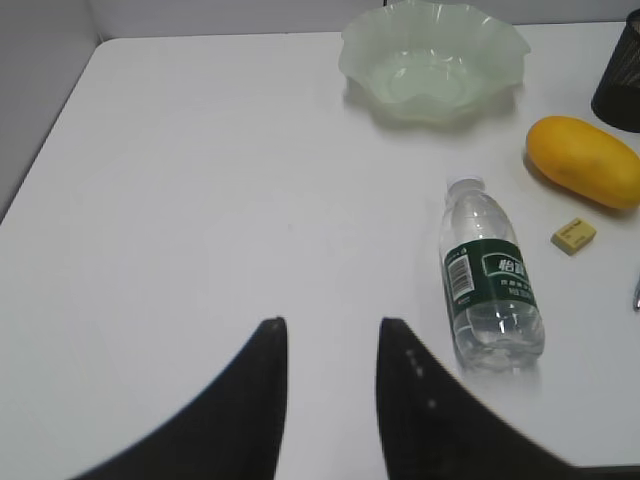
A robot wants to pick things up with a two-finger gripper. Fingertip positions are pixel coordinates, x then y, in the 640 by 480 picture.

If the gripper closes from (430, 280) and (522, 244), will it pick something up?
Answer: Yes

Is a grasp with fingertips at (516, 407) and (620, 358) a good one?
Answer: No

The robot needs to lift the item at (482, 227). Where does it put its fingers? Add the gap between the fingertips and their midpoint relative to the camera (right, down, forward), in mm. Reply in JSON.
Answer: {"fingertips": [[428, 258], [525, 258]], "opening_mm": 77, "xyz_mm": [127, 29, 399]}

